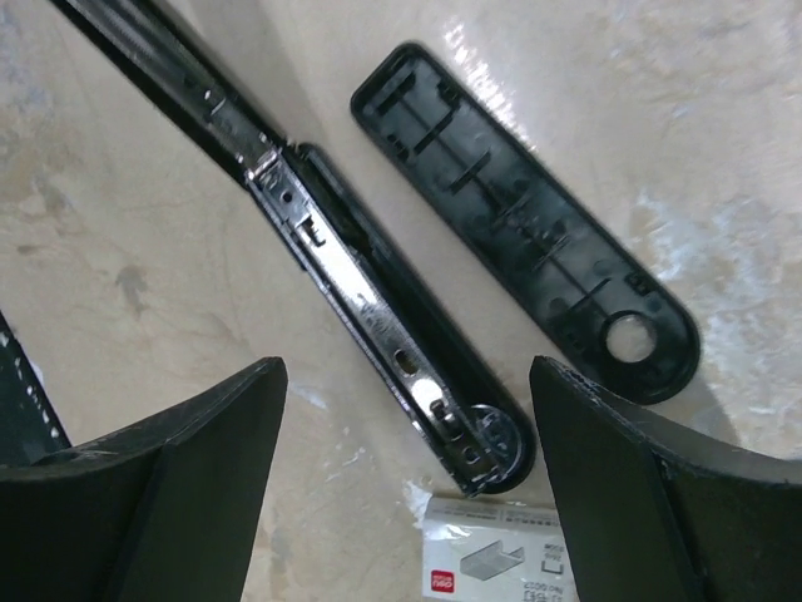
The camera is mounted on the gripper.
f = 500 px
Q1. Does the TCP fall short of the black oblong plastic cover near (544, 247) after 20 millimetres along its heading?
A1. Yes.

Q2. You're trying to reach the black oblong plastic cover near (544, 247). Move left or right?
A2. Easy: right.

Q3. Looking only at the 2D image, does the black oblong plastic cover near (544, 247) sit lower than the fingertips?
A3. No.

